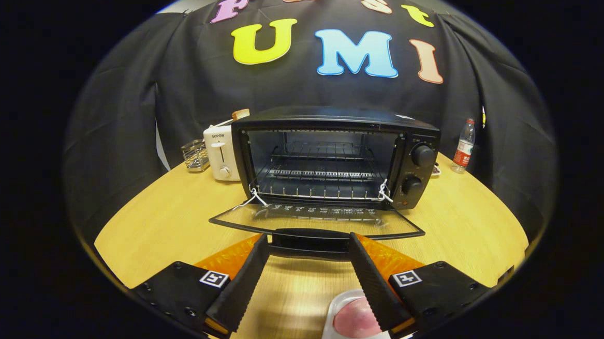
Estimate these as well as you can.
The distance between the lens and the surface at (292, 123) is 235 millimetres.
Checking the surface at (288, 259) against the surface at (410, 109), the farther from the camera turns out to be the surface at (410, 109).
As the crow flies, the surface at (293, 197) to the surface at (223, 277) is 244 millimetres.
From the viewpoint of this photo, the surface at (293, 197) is 306 millimetres away.
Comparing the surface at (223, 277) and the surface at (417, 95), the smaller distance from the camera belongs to the surface at (223, 277).
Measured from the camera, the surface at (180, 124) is 687 millimetres away.
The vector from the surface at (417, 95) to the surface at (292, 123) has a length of 699 millimetres.
